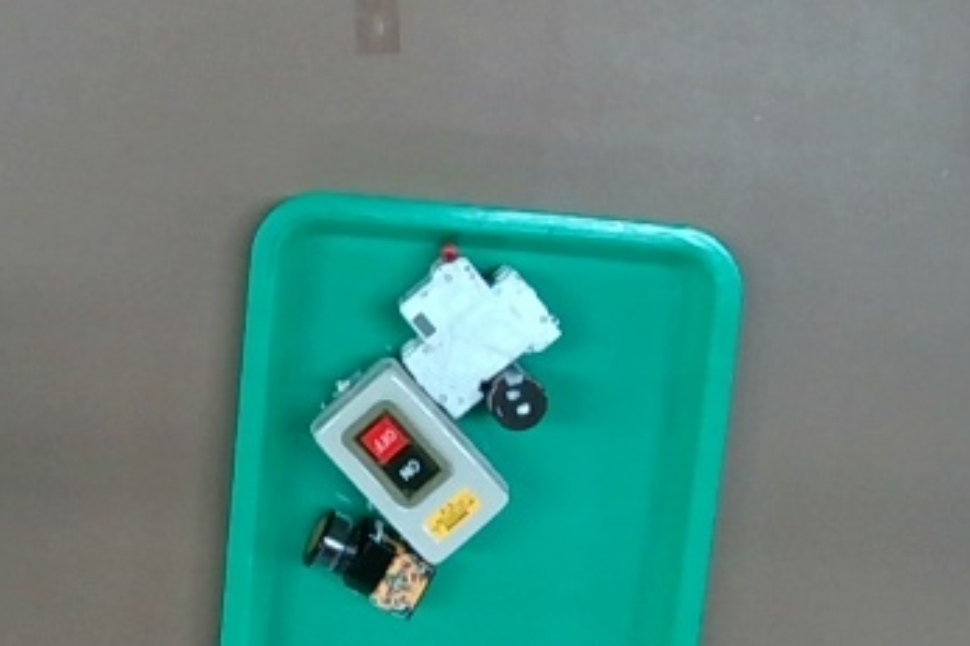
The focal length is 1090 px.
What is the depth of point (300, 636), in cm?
62.1
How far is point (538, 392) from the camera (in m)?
0.560
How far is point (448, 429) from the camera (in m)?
0.561
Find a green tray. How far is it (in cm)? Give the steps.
Location: (680, 423)
Edges: (232, 481), (713, 526)
Span in pixels = √((713 − 232)² + (526 − 481)²) = 483 px
True span ≈ 26.4 cm
Depth = focal length × true span ÷ span in pixels = 1090 × 26.4 ÷ 483 = 59.6 cm
